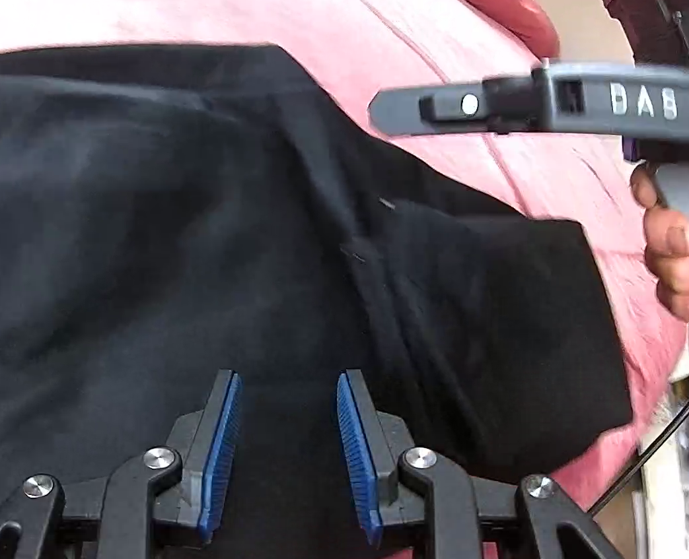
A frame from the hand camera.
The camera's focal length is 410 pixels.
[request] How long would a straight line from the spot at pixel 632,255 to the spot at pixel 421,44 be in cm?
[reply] 57.2cm
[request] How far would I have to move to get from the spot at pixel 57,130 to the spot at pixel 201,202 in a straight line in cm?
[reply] 7.9cm
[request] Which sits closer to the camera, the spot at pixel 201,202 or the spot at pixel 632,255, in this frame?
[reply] The spot at pixel 201,202
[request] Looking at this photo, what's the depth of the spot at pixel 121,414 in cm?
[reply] 12.5cm
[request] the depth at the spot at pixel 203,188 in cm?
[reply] 17.7cm
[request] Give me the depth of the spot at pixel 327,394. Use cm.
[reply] 17.3cm
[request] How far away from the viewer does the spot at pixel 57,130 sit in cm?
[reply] 14.3cm
